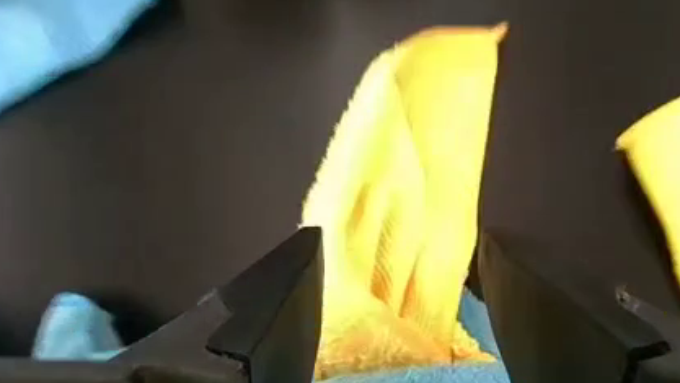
How far apart, point to point, are the spot at pixel x=405, y=31 and the spot at pixel x=457, y=227?
A. 24.1 cm
B. 14.8 cm
C. 9.1 cm
-> C
What is the direct line distance between the spot at pixel x=224, y=243 and the spot at pixel x=97, y=266?
A. 12.4 cm
B. 6.4 cm
-> B
Out of the spot at pixel x=2, y=194 and the spot at pixel x=224, y=243, which one is the farther away?
A. the spot at pixel x=224, y=243
B. the spot at pixel x=2, y=194
-> B
Is it the spot at pixel x=207, y=338 or the spot at pixel x=97, y=266 that's closer to the camera?
A. the spot at pixel x=207, y=338
B. the spot at pixel x=97, y=266
-> A
I'd like the distance from the camera to the spot at pixel x=113, y=142.
A. 25.8 cm
B. 13.0 cm
C. 18.4 cm
D. 9.3 cm
-> A
